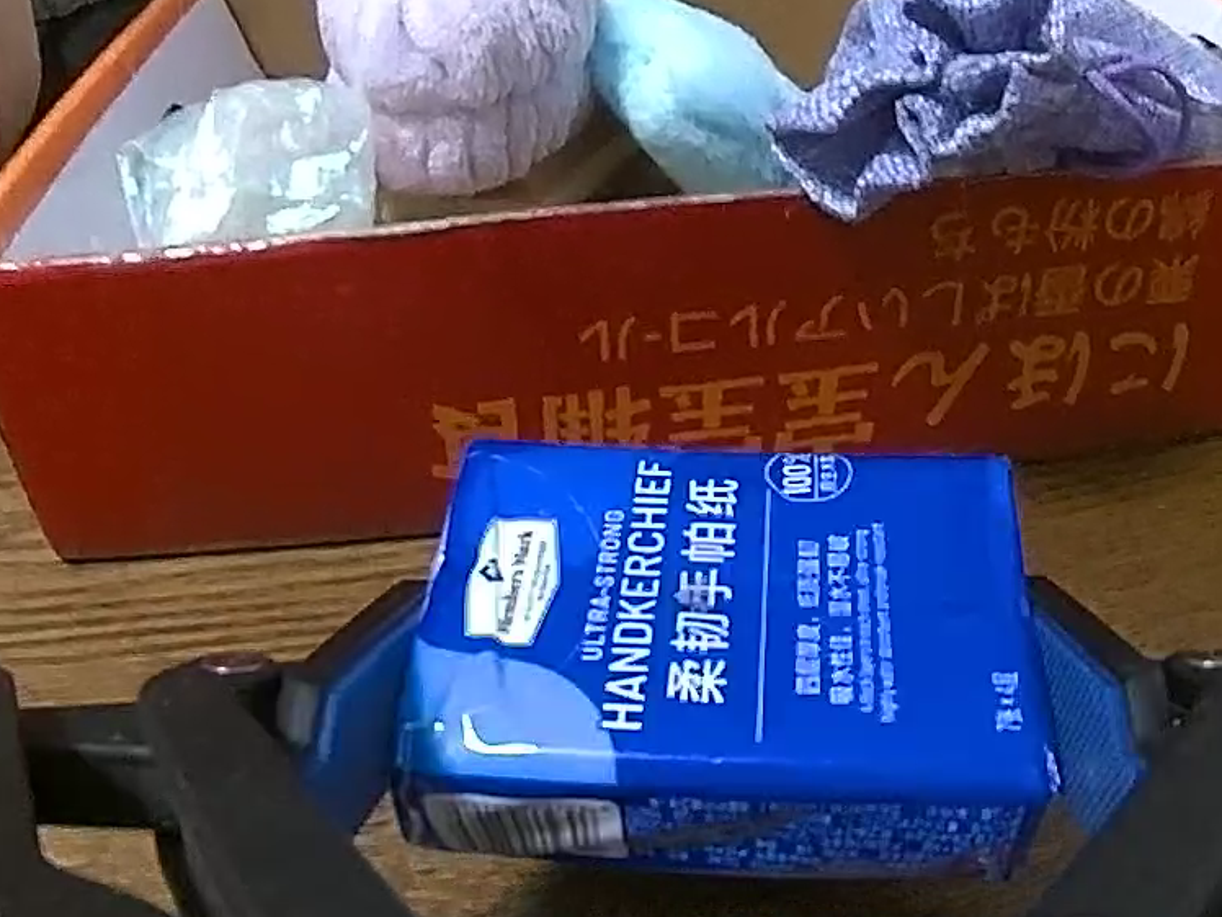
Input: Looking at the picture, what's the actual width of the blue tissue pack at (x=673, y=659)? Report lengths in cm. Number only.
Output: 6.9
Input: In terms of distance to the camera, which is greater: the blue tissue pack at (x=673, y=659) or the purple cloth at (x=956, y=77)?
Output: purple cloth
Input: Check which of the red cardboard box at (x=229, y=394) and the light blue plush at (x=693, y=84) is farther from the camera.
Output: light blue plush
